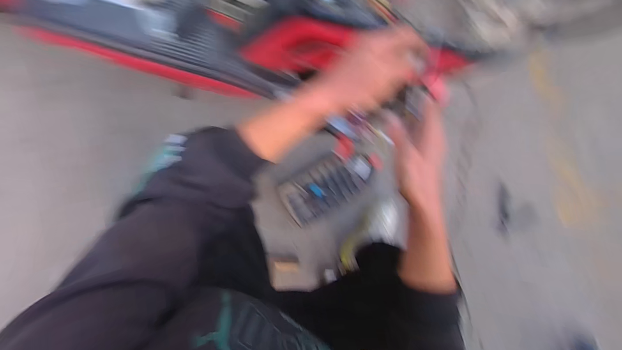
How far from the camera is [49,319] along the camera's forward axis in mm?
176

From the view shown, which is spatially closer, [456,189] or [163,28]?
[163,28]

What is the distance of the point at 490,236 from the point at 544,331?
440mm

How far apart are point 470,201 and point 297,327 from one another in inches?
34.02

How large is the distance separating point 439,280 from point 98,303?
0.362m

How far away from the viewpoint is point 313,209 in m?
0.903

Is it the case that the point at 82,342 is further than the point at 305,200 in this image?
No

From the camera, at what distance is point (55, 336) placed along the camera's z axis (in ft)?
0.558

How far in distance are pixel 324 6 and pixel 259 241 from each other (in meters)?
0.419

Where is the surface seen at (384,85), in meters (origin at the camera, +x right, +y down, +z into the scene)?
(0.087, -0.106, 0.320)

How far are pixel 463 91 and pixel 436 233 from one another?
80.4 centimetres

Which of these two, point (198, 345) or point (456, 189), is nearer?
point (198, 345)

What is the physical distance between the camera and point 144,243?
247mm

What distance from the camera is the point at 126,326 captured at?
0.197m

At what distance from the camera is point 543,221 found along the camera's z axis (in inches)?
41.62

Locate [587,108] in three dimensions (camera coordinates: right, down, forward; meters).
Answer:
(1.066, -0.257, 1.039)

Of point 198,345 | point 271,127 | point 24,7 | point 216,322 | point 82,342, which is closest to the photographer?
point 82,342

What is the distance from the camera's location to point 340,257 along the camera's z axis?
0.949 m

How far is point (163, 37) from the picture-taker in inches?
21.69

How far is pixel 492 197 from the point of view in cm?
98.6

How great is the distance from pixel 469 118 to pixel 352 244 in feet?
2.061

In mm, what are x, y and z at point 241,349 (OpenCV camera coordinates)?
(-77, 195, 301)

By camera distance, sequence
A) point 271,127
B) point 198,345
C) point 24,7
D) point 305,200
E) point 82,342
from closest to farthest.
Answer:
1. point 82,342
2. point 198,345
3. point 271,127
4. point 24,7
5. point 305,200
